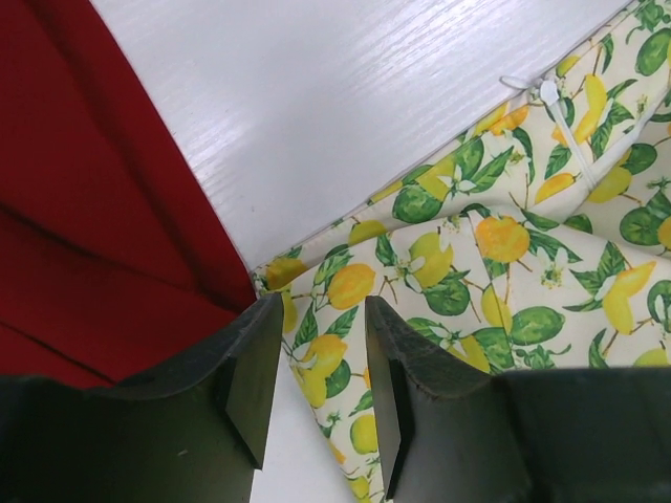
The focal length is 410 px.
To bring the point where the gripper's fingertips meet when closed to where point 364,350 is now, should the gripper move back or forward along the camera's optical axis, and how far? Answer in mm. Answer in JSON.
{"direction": "forward", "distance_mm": 42}

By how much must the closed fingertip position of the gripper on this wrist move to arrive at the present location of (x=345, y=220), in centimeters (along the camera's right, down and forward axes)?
(0.9, -3.3, 4.1)

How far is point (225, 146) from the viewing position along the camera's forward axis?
175 millimetres

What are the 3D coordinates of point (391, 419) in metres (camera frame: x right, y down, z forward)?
(0.010, 0.031, 0.077)

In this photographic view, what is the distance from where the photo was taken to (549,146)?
0.627 feet

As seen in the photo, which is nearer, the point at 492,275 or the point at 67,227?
the point at 67,227

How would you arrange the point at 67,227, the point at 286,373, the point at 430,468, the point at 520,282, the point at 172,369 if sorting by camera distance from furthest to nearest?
the point at 286,373
the point at 520,282
the point at 67,227
the point at 172,369
the point at 430,468

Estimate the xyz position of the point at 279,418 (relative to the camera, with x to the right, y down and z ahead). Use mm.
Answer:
(-32, 86, 218)

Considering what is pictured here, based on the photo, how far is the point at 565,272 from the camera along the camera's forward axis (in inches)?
6.71

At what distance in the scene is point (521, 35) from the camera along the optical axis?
177 millimetres

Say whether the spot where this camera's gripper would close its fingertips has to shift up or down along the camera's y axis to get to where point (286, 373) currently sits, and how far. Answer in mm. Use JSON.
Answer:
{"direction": "down", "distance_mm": 44}

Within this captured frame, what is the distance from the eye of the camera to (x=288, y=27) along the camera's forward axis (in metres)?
0.165

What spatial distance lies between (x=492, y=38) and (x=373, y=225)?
0.096m

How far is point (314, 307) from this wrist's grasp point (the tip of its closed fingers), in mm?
38

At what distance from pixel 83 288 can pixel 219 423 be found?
112mm

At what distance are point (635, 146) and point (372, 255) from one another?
5.55 inches

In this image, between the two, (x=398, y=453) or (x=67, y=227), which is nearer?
(x=398, y=453)

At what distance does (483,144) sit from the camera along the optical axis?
189 millimetres

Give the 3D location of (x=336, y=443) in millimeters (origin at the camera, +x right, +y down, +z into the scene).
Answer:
(-1, 95, 209)

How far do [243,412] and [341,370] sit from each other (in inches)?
4.18

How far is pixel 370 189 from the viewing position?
189 mm

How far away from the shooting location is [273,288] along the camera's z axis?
19.3cm

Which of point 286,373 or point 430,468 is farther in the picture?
point 286,373

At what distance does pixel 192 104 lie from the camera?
168mm

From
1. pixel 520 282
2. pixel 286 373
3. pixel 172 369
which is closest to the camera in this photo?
pixel 172 369

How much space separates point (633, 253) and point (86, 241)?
22.0 cm

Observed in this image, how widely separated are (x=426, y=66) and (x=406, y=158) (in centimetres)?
4.0
